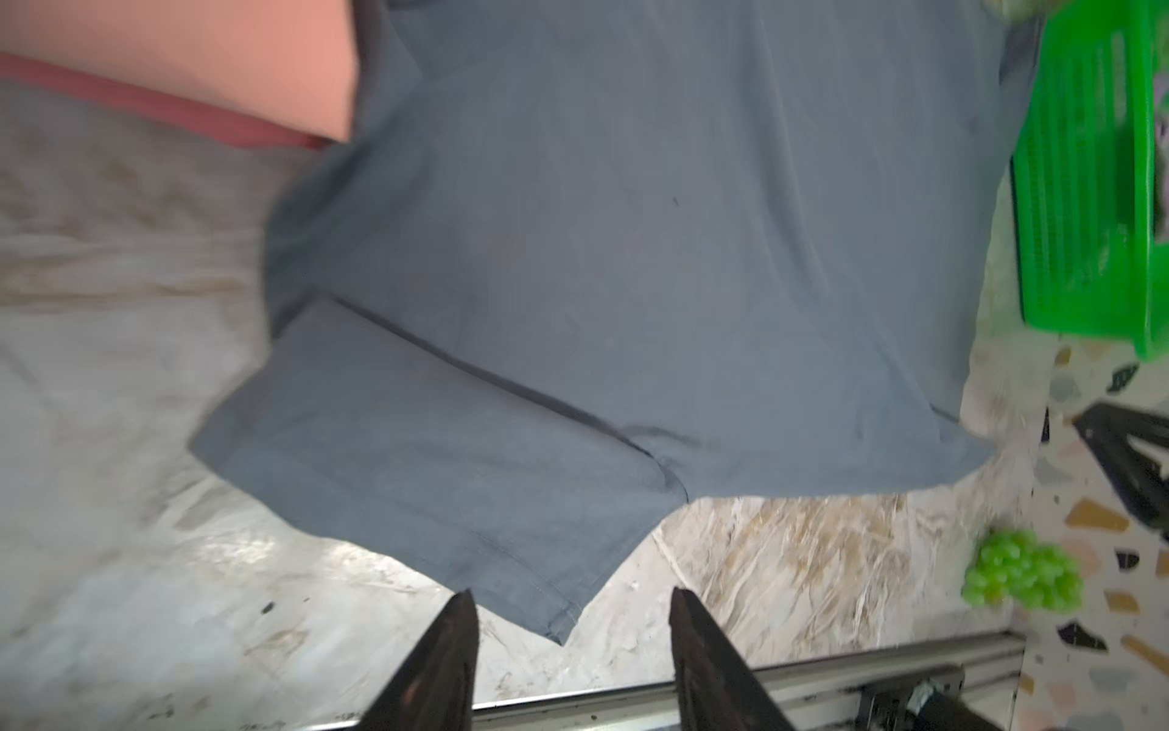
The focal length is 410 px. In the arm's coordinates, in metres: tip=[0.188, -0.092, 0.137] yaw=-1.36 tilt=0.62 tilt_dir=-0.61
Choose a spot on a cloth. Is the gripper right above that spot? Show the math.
Cloth: pixel (623, 275)
Spot straight below the gripper: (455, 474)
Offset right in the image ≈ 0.098 m
Offset up in the image ≈ 0.100 m
Image right, in the arm's axes = (cos(yaw), sin(yaw)) = (cos(-1.36), sin(-1.36)) = (0.209, -0.978)
Image up, in the arm's axes = (-sin(yaw), cos(yaw)) = (0.978, 0.209)
Move = offset right × image right + offset up × image up = 0.098 × (0.209, -0.978) + 0.100 × (0.978, 0.209) = (0.118, -0.075) m
Goal = tip + move = (0.188, -0.092) + (0.118, -0.075) = (0.306, -0.167) m
Length of the move = √(0.118² + (-0.075)²) = 0.140 m
Lined up (within 0.02 m)? 0.140 ≥ 0.02, so no
